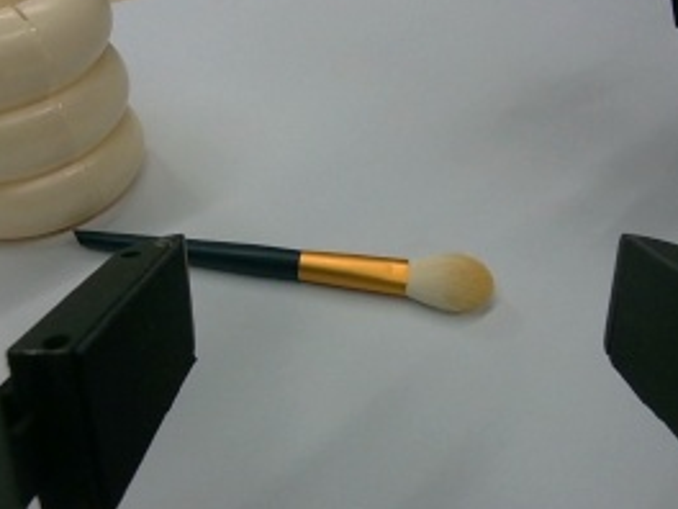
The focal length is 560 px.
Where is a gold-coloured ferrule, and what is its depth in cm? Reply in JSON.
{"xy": [373, 273], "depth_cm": 23.3}
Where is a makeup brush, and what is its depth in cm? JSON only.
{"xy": [445, 281], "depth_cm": 22.6}
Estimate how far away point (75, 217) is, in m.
0.249
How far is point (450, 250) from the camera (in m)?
0.259
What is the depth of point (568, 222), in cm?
27.8
